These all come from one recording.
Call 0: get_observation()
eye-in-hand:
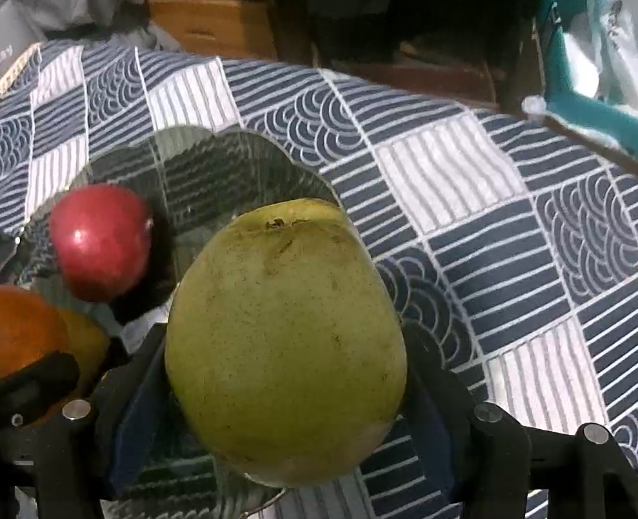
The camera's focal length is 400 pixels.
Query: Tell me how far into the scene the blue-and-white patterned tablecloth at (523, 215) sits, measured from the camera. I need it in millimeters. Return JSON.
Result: {"result_mm": 210}
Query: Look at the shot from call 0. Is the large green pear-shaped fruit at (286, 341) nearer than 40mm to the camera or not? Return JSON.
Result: {"result": false}
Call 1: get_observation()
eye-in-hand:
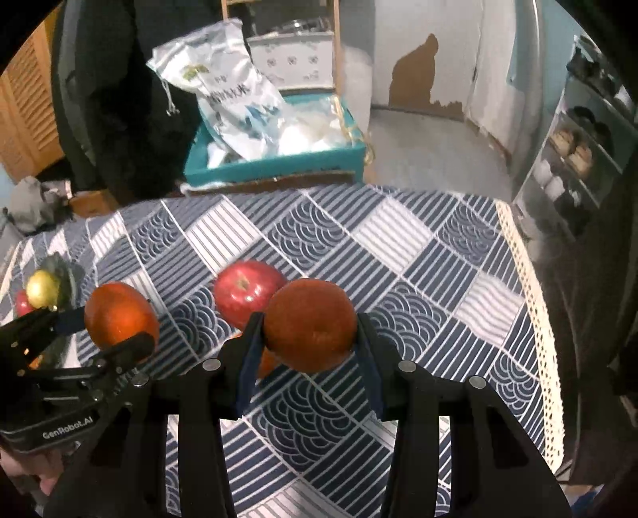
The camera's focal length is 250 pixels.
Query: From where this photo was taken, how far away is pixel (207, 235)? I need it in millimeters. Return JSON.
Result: {"result_mm": 291}
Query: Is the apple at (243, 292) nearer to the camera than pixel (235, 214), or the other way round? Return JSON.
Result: {"result": "apple at (243, 292)"}
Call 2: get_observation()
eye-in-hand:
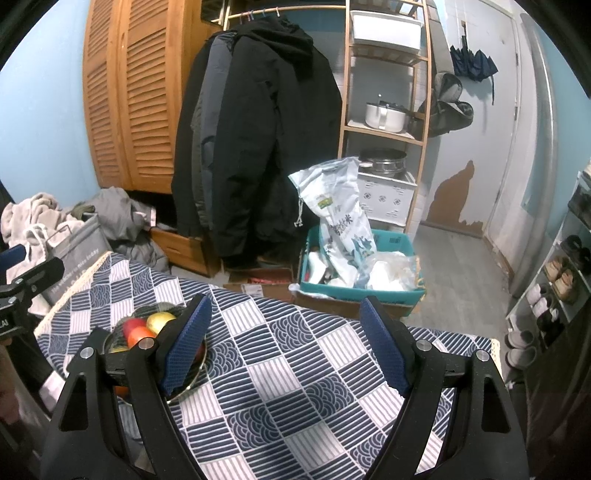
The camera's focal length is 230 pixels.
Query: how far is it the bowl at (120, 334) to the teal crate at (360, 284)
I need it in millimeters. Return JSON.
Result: {"result_mm": 609}
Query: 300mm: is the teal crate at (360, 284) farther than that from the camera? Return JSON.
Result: {"result": true}
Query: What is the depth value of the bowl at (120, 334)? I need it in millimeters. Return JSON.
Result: {"result_mm": 360}
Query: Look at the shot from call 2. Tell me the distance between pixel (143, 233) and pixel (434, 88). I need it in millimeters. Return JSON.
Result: {"result_mm": 1372}
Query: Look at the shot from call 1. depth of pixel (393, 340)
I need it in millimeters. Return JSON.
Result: {"result_mm": 221}
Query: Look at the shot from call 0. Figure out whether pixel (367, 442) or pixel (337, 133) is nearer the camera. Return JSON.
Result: {"result": "pixel (367, 442)"}
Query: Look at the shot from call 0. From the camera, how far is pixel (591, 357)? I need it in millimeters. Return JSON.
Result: {"result_mm": 186}
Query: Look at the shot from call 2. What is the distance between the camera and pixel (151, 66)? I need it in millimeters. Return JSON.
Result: {"result_mm": 526}
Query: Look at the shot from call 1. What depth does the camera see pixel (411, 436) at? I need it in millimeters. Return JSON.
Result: {"result_mm": 46}
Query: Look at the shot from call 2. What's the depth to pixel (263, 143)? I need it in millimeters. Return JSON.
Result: {"result_mm": 563}
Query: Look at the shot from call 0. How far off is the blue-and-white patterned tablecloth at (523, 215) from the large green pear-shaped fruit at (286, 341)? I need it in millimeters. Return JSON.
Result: {"result_mm": 186}
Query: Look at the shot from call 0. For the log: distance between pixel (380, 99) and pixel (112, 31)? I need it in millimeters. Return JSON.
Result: {"result_mm": 690}
